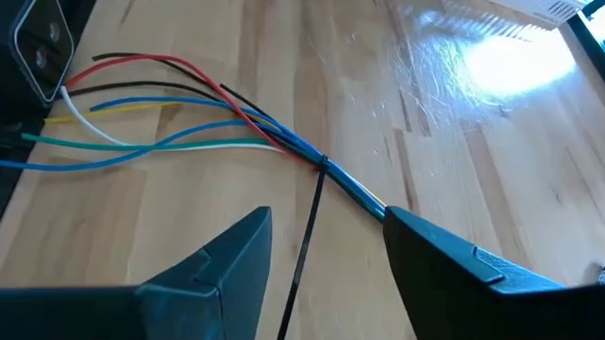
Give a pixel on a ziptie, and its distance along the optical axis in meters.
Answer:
(306, 231), 0.197 meters

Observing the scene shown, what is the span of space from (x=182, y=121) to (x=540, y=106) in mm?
432

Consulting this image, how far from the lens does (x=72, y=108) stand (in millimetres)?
169

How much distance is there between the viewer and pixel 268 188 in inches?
7.87

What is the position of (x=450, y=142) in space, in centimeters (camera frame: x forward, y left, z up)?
(29.5, -13.6, 2.6)

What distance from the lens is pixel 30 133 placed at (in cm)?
15.9

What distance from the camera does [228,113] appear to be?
0.213 metres

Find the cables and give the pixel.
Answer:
[210,126]

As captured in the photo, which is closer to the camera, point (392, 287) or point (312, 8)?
point (392, 287)

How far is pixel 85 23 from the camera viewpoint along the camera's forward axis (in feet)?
0.655

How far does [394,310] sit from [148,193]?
0.523ft

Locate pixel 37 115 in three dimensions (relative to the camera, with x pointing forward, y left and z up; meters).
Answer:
(0.163, 0.136, 0.028)

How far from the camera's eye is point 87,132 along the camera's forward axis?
17.1 cm

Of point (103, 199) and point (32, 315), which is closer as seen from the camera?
point (32, 315)

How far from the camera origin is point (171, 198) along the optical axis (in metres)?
0.174

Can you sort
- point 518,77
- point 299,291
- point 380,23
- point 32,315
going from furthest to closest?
point 518,77 → point 380,23 → point 299,291 → point 32,315

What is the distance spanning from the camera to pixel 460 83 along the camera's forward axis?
1.153 feet

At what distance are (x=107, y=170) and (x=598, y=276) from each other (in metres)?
0.412

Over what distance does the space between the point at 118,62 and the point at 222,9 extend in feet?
0.330
